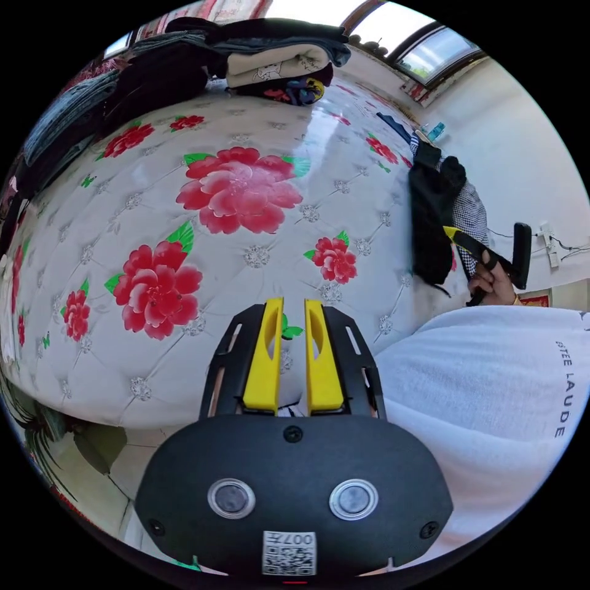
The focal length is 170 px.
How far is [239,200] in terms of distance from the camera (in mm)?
307

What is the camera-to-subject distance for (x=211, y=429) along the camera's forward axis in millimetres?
45

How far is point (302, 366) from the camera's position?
0.292m

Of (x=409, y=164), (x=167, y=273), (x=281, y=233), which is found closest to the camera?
(x=167, y=273)

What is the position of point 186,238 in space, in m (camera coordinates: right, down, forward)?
(-0.201, -0.112, 0.266)

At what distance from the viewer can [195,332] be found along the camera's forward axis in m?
0.251

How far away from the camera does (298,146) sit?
0.389 meters

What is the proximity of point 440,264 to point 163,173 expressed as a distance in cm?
77.8

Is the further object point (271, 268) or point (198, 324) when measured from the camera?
point (271, 268)

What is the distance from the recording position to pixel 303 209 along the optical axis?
1.146 ft

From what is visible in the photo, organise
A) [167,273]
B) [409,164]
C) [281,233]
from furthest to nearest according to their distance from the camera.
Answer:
1. [409,164]
2. [281,233]
3. [167,273]

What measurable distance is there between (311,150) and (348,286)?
42.0 centimetres

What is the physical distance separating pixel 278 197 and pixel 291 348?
308 millimetres

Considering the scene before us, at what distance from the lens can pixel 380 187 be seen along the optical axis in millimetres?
470

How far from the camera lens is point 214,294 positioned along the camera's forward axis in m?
0.271

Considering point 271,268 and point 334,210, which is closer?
point 271,268

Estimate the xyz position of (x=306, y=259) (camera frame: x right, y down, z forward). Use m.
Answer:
(0.018, -0.078, 0.333)

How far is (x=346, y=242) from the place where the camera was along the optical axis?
1.224 feet

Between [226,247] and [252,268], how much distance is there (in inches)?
2.46

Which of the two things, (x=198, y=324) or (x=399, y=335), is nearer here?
(x=198, y=324)

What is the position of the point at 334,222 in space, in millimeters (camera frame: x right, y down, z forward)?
(85, -178, 371)

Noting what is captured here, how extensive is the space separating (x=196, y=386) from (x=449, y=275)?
90.7cm

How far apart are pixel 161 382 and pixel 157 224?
0.288 metres
